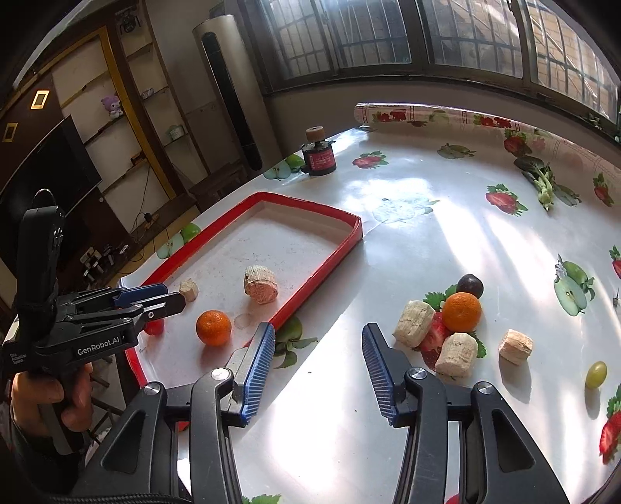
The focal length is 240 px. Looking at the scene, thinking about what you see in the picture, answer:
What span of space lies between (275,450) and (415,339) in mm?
145

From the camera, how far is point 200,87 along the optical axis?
1375mm

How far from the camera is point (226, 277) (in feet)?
0.951

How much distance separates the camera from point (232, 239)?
1.136ft

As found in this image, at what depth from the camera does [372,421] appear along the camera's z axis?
151mm

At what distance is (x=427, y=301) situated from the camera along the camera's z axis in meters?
0.210

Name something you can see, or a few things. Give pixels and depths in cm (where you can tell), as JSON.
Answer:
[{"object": "strawberry", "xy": [432, 337], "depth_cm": 18.5}, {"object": "leafy green vegetable", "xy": [541, 176]}, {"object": "green grape", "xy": [595, 374]}, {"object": "dark plum", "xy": [469, 285], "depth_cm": 18.5}, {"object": "fruit-print tablecloth", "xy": [427, 114], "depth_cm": 41.3}]

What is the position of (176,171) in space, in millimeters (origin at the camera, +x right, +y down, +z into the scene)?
(-1197, -815, 1675)

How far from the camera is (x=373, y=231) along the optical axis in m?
0.294

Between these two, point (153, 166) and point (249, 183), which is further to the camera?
point (153, 166)

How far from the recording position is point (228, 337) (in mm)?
215

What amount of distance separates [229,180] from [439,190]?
58.05 inches

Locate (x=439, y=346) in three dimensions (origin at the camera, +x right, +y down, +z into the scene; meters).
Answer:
(0.105, 0.068, 0.178)

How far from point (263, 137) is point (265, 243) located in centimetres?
185.8

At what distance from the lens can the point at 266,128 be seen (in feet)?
5.817

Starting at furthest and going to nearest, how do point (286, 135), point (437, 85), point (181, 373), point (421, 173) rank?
point (286, 135) > point (437, 85) > point (421, 173) > point (181, 373)

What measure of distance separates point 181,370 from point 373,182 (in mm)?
385

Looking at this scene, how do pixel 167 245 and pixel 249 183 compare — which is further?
pixel 249 183
